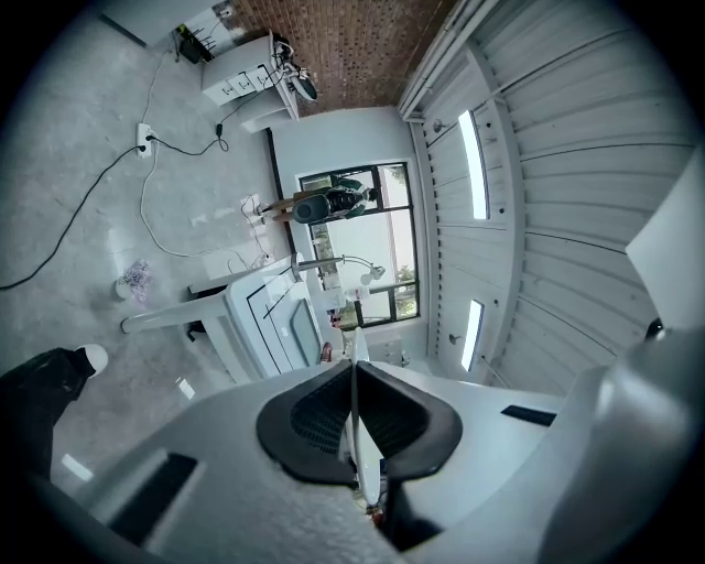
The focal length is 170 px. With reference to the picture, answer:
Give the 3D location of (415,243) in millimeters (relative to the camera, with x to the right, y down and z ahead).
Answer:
(1401, -808, 3490)

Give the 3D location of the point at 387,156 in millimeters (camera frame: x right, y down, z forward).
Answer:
(657, -2344, 2684)

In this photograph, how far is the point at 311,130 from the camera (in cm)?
240.2

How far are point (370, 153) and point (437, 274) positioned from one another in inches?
109.53

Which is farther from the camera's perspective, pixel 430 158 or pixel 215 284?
pixel 430 158

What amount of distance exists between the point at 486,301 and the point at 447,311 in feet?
3.98

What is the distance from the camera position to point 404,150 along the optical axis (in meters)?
2.65

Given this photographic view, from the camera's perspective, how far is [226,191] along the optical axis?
4.263ft

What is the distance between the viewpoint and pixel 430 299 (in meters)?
3.49

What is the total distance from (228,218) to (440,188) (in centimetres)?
324.2

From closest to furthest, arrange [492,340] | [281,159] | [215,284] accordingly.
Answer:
[215,284], [492,340], [281,159]

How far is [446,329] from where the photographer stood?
328.7cm

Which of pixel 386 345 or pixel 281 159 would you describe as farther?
pixel 386 345

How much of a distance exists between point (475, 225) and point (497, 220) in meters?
0.41

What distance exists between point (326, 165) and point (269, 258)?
6.585ft

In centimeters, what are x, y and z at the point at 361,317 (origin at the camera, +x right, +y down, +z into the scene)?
(22.9, 91.5, 397.9)

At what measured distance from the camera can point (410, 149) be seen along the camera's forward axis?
103.87 inches

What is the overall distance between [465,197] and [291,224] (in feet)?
9.60

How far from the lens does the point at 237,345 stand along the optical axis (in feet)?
1.29

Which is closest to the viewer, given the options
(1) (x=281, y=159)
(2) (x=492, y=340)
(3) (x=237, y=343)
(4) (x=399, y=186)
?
(3) (x=237, y=343)

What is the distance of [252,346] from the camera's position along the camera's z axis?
0.36 metres

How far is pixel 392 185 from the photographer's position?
10.183 ft

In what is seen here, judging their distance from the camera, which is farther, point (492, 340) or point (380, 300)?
point (380, 300)
